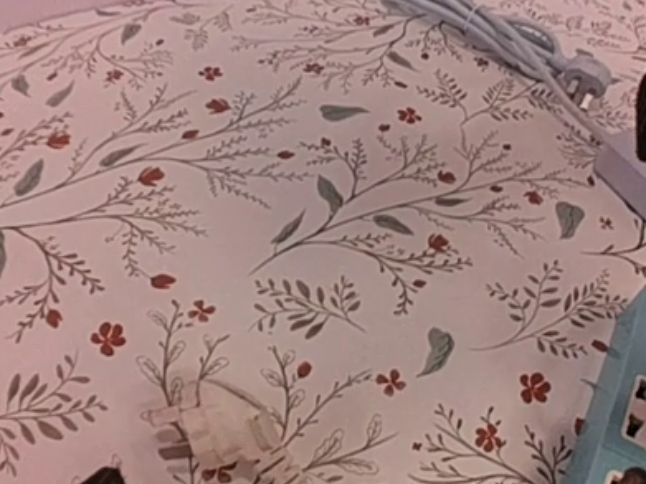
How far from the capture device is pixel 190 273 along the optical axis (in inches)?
10.77

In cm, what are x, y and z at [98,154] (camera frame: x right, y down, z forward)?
(-13.7, -5.2, 32.3)

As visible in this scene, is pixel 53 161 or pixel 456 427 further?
pixel 53 161

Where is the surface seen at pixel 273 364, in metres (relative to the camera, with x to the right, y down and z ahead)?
(-0.022, 0.054, 0.246)

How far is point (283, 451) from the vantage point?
0.656ft

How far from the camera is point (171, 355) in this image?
244 mm

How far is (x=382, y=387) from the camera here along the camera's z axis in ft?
0.794

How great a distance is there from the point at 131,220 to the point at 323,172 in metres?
0.113

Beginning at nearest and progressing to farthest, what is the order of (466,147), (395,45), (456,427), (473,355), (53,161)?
(456,427), (473,355), (53,161), (466,147), (395,45)

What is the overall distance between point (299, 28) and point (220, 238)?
0.735ft

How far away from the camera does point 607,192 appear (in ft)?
1.106

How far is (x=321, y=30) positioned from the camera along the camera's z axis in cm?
43.3

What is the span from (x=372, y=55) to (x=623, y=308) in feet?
0.849

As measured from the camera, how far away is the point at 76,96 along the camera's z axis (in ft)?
1.170

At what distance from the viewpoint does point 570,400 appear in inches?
9.48

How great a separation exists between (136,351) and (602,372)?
0.723 ft

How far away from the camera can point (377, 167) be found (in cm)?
33.3

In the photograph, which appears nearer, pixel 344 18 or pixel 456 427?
pixel 456 427

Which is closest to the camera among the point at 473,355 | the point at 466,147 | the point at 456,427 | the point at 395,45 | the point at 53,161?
the point at 456,427

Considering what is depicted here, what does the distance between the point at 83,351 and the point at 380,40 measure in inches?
12.73

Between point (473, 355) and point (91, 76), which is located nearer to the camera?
point (473, 355)

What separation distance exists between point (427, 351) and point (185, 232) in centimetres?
13.6

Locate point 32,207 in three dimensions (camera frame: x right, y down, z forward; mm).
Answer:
(-165, -18, 292)
